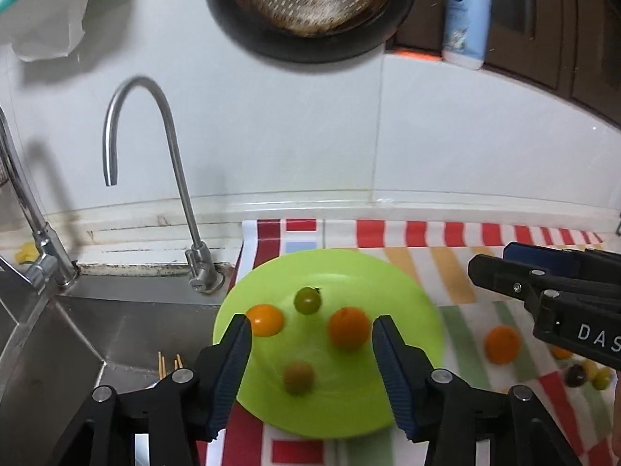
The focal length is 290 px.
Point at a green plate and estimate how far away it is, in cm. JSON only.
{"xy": [347, 400], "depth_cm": 21.4}
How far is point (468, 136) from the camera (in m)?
0.332
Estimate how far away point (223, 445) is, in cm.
18.6
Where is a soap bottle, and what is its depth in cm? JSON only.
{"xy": [464, 34], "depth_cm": 25.1}
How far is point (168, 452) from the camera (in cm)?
4.4
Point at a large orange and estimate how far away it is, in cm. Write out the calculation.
Position in the image: (347, 324)
Opposite edges: (331, 341), (366, 315)
Size in pixels = sqrt((366 - 331)**2 + (341 - 315)**2) = 44 px
Real size ~ 3.9 cm
Depth = focal length * real size / size in pixels = 290 * 3.9 / 44 = 25.7 cm
